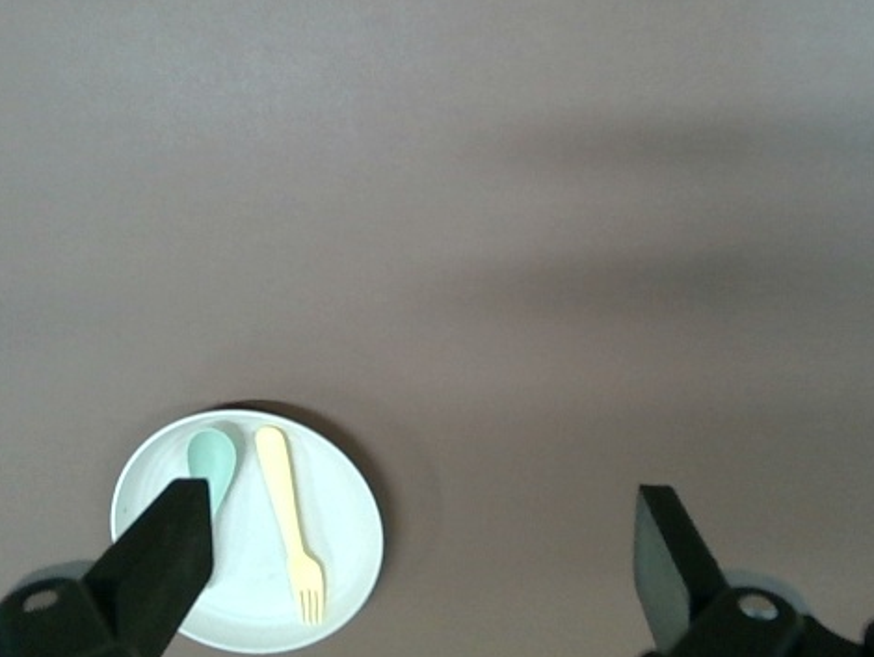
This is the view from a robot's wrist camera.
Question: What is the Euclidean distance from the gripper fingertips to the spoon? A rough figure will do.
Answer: 41 centimetres

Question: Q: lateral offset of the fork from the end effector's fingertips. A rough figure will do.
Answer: Left: 11 centimetres

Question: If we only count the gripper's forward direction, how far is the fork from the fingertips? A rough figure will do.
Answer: 36 centimetres

